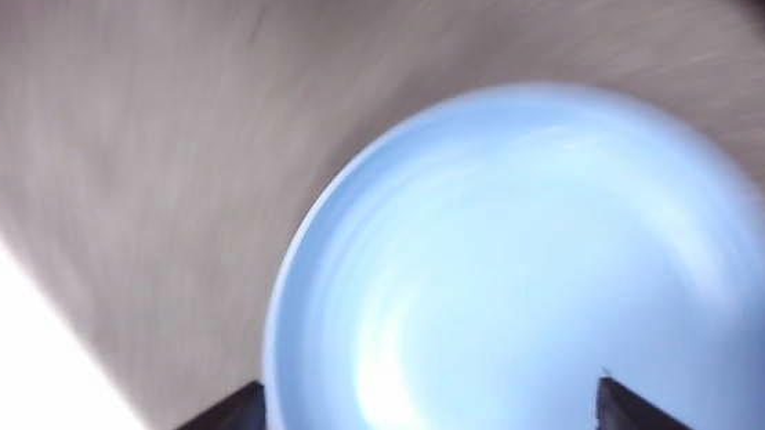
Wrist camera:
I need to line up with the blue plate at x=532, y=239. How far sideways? I'd say 0.041 m to the right.
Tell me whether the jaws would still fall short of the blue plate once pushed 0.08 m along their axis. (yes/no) Yes
